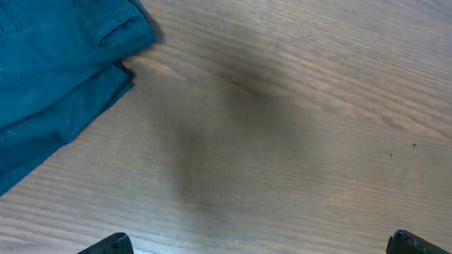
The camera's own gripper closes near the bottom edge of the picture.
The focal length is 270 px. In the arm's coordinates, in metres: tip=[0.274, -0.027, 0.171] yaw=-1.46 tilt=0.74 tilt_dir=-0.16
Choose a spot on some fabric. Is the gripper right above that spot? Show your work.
Fabric: pixel (63, 40)
Going straight down, the gripper lands at: (214, 228)
Error right in the picture ≈ -0.142 m
Error up in the picture ≈ 0.157 m
Picture right, in the arm's axes = (cos(yaw), sin(yaw)) = (cos(-1.46), sin(-1.46)) = (0.111, -0.994)
Picture up, in the arm's axes = (-sin(yaw), cos(yaw)) = (0.994, 0.111)
Move = error right × picture right + error up × picture up = -0.142 × (0.111, -0.994) + 0.157 × (0.994, 0.111) = (0.140, 0.159) m
Target = tip + move = (0.274, -0.027) + (0.140, 0.159) = (0.414, 0.132) m
Distance to move = √(0.140² + 0.159²) = 0.212 m
Lined up (within 0.02 m)? 0.212 ≥ 0.02, so no
